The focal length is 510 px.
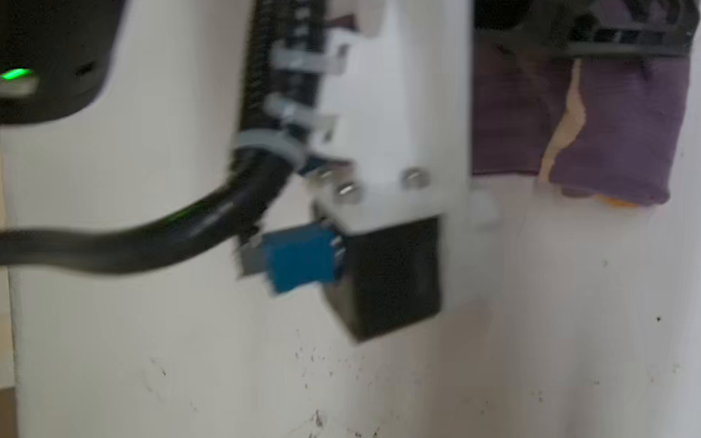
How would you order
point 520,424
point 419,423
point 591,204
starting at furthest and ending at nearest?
point 419,423 > point 520,424 > point 591,204

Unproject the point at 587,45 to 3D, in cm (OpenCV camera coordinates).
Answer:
(7.5, -5.2, 14.5)

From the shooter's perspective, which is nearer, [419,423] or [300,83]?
[300,83]

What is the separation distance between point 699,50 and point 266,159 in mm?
163

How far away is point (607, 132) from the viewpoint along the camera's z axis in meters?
0.170

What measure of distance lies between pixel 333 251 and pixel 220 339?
28.5 cm

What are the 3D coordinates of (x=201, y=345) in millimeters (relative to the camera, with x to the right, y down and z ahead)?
(-102, 87, 411)

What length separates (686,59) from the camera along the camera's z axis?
0.517 feet

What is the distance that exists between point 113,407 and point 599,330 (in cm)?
44.6

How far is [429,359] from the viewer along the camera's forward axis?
0.883 feet

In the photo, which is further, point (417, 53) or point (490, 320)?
point (490, 320)

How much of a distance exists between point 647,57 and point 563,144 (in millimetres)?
42

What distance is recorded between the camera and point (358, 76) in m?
0.124

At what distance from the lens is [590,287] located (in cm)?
20.4

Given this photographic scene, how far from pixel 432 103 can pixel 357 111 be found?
0.018 meters

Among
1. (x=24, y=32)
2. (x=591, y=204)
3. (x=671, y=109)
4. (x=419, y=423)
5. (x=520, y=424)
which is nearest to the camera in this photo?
(x=24, y=32)

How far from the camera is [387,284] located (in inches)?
5.24

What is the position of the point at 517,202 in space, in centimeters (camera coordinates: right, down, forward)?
(7.8, -0.7, 22.4)

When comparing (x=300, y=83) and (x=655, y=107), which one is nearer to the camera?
(x=300, y=83)

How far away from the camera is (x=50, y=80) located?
119 mm

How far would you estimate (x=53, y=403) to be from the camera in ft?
1.932

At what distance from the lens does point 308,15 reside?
11.8 cm

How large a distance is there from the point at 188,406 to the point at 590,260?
0.339 metres
